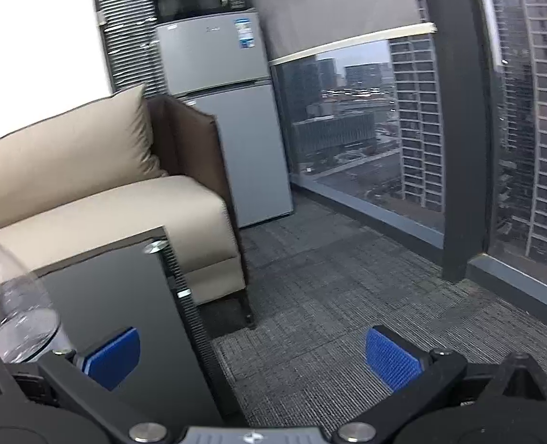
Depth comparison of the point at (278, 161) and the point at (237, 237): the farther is the point at (278, 161).
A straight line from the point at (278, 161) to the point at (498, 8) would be 48.7 inches long.
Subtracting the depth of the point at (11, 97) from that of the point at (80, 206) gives -7.3 inches.
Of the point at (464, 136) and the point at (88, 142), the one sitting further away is the point at (88, 142).
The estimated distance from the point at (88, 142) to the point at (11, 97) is 24.2 inches.
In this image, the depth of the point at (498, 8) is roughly 27.5 inches.
